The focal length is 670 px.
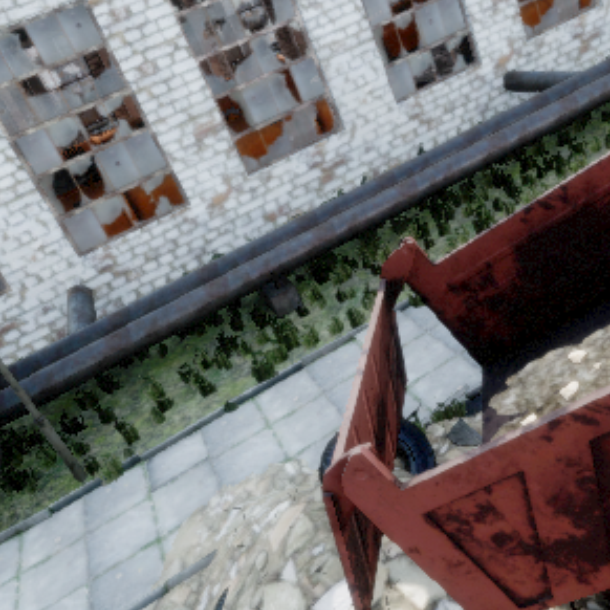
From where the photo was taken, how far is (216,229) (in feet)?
56.8

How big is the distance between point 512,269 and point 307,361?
568cm

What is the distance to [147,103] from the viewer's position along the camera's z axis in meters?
15.8

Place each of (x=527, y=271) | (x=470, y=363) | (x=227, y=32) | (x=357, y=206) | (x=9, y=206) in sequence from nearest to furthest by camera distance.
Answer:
(x=527, y=271) < (x=470, y=363) < (x=357, y=206) < (x=9, y=206) < (x=227, y=32)

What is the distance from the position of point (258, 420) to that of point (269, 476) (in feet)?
4.98

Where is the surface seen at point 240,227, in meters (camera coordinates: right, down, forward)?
(-1.59, -2.06, 17.50)

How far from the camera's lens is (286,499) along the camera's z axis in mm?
7952

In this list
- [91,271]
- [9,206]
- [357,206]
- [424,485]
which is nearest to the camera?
[424,485]

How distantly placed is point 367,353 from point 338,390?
4.89 m

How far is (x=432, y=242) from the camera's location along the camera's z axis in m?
13.7

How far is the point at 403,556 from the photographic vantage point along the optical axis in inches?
262

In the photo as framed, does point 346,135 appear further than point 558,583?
Yes

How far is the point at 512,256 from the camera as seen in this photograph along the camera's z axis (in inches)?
261

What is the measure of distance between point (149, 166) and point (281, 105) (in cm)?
431

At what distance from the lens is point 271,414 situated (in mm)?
11043

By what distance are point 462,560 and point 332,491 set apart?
3.36ft

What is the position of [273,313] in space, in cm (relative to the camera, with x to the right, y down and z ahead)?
(-58, 13, 1412)

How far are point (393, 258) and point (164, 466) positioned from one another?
19.3ft

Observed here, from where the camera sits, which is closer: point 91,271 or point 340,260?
point 340,260

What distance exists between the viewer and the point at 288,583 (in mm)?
6702

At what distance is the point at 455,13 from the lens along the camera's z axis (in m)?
31.7

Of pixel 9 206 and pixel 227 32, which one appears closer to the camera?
pixel 9 206

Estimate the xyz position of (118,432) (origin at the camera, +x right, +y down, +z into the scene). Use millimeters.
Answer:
(-3232, 2222, 12522)
